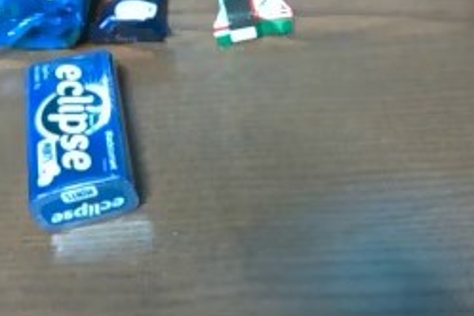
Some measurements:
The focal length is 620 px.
Width-wise, the blue Eclipse pack @ (82,185) comes in at 37 millimeters.
Of the two, the blue Eclipse pack @ (82,185) and the gum packet @ (252,14), the farther is the gum packet.
